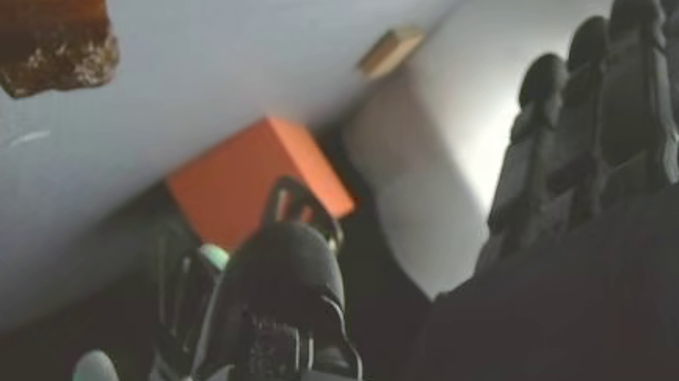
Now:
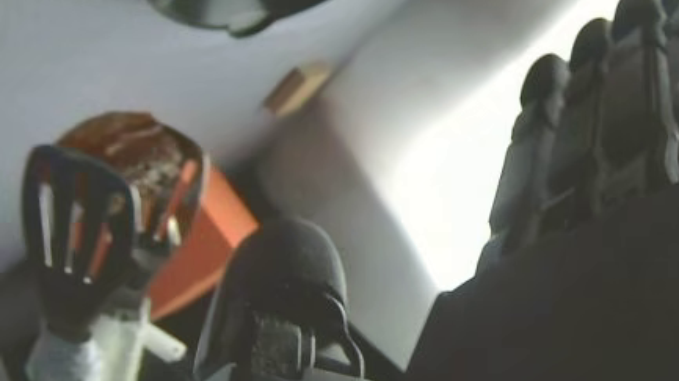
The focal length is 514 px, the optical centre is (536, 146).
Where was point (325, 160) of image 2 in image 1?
[408, 127]
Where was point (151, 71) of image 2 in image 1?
[261, 20]
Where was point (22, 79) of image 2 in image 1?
[144, 17]
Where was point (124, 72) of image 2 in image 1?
[237, 20]
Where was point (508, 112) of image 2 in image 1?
hidden
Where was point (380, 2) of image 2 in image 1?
out of view
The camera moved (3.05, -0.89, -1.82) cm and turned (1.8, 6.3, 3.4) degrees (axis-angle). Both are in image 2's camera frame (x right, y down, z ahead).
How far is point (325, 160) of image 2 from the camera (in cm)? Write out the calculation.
Same point in image 1: (408, 127)
Lens distortion: small
Corrected for the turn = (408, 127) rotated by (-1.8, -6.3, -3.4) degrees = (346, 152)
Shift in x = 346 - 325 = 21 px
Pixels from centre = 346 - 536 = -190 px
Depth = (focal length * move right - pixels from centre * move ahead) / shift = (514 * 3.05 - (-190) * (-1.82)) / 21 = (1567.7 - 345.8) / 21 = 1221.9 / 21 = 58.2 cm
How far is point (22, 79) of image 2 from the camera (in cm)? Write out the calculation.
Same point in image 1: (144, 17)
Lens distortion: too large to triangulate
Depth ~ 23.2 cm
